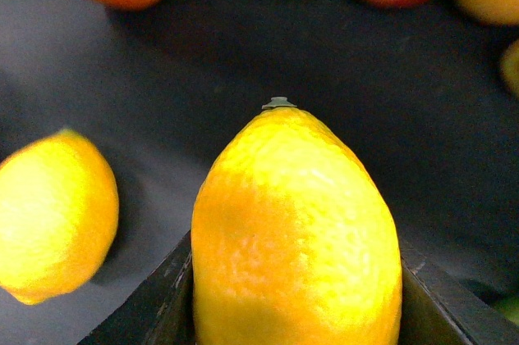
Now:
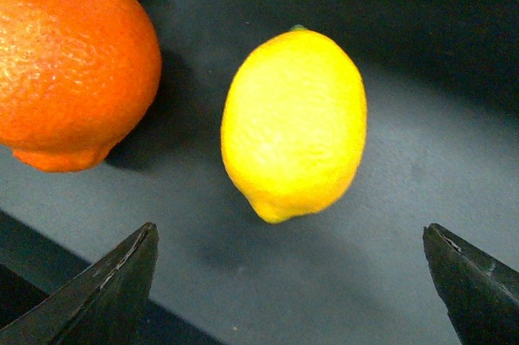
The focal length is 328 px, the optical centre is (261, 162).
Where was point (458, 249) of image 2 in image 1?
on the gripper
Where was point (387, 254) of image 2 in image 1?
hidden
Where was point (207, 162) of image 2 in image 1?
hidden
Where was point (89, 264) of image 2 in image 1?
on the gripper
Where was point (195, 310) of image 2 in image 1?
out of view
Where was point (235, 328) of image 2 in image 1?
out of view
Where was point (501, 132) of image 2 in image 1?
hidden
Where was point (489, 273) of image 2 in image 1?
on the gripper
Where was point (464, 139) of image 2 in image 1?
hidden
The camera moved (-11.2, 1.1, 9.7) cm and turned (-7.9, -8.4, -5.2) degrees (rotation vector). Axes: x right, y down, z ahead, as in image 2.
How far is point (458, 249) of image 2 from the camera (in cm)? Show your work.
In image 1: it moves with the camera, so can't triangulate
Depth by eye: about 8.4 cm
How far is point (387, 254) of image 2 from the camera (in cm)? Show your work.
In image 1: hidden, so can't triangulate
Depth by eye: about 15.4 cm
